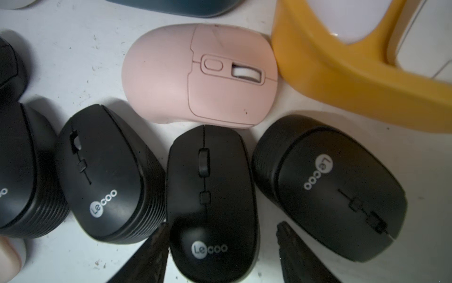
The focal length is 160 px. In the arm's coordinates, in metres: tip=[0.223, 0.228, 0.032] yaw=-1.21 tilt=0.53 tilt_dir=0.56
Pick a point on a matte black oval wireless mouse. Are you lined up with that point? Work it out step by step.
Matte black oval wireless mouse: at (210, 185)
Spot straight below the gripper: (225, 230)
Offset right in the picture ≈ -0.009 m
Offset up in the picture ≈ 0.025 m
Picture right, in the arm's axes = (cos(yaw), sin(yaw)) = (cos(-1.21), sin(-1.21)) = (0.353, -0.936)
Picture up, in the arm's axes = (-sin(yaw), cos(yaw)) = (0.936, 0.353)
Move = offset right × picture right + offset up × picture up = -0.009 × (0.353, -0.936) + 0.025 × (0.936, 0.353) = (0.020, 0.017) m
New position = tip + move = (0.223, 0.228) + (0.020, 0.017) = (0.243, 0.245) m
Length of the move = √(0.020² + 0.017²) = 0.026 m
Lined up (within 0.02 m)? 0.026 ≥ 0.02, so no
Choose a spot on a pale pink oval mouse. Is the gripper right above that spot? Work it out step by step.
Pale pink oval mouse: at (200, 76)
Spot straight below the gripper: (225, 230)
Offset right in the picture ≈ -0.013 m
Offset up in the picture ≈ 0.083 m
Picture right, in the arm's axes = (cos(yaw), sin(yaw)) = (cos(-1.21), sin(-1.21)) = (0.353, -0.936)
Picture up, in the arm's axes = (-sin(yaw), cos(yaw)) = (0.936, 0.353)
Move = offset right × picture right + offset up × picture up = -0.013 × (0.353, -0.936) + 0.083 × (0.936, 0.353) = (0.073, 0.041) m
New position = tip + move = (0.223, 0.228) + (0.073, 0.041) = (0.296, 0.269) m
Length of the move = √(0.073² + 0.041²) = 0.084 m
Lined up (within 0.02 m)? 0.084 ≥ 0.02, so no
